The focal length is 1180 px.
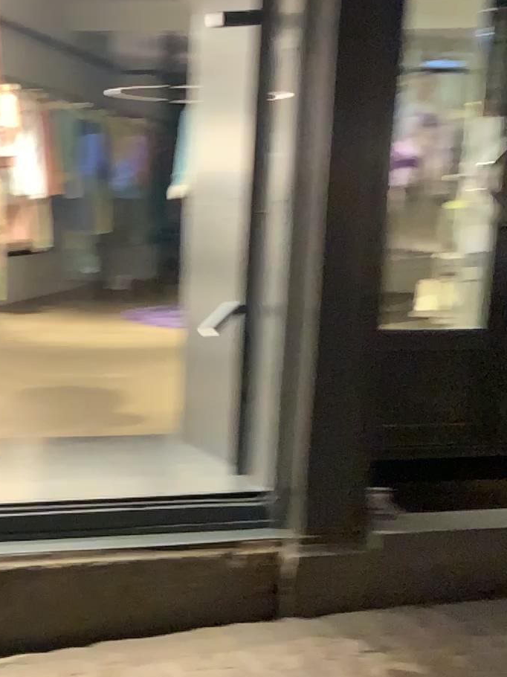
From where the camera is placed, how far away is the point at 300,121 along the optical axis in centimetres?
363

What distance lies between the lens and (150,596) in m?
3.38

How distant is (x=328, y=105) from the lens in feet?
11.6

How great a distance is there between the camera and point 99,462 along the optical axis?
13.6ft

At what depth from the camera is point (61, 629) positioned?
10.8 feet

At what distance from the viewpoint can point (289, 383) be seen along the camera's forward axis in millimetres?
3611

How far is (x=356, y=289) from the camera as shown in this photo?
3580mm

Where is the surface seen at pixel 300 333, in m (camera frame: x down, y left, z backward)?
(-0.01, -0.14, -3.60)

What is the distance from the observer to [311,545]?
141 inches

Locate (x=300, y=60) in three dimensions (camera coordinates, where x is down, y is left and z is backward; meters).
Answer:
(-0.82, -0.14, -3.64)

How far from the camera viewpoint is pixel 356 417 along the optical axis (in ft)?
12.0
